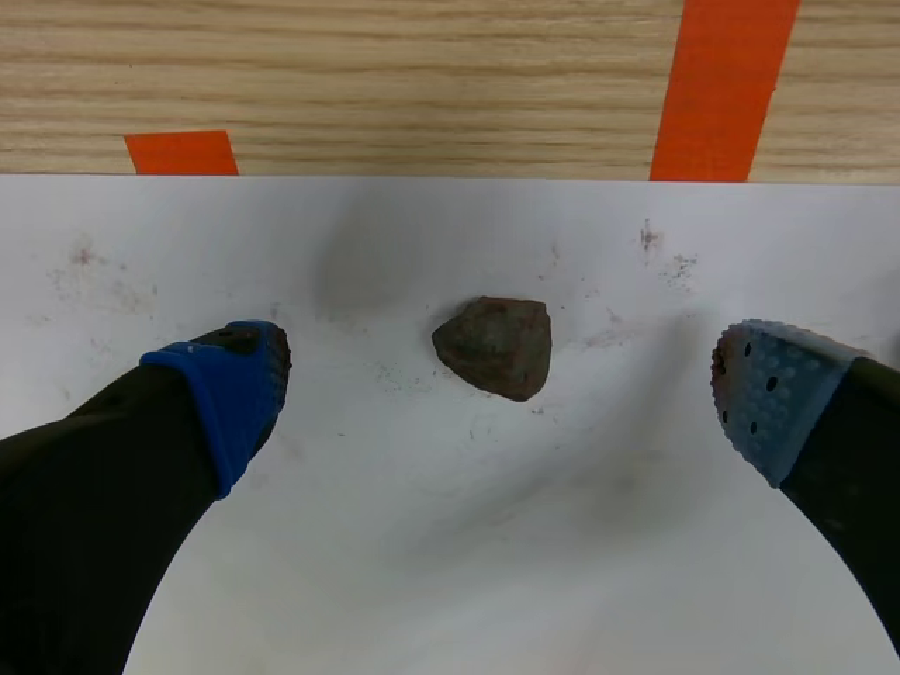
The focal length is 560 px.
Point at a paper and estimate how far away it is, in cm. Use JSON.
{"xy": [452, 561], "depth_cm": 17.0}
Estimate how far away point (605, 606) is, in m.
0.184
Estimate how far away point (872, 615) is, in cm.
19.0
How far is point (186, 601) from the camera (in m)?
0.178
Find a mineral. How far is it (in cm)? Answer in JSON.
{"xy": [492, 346], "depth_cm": 11.2}
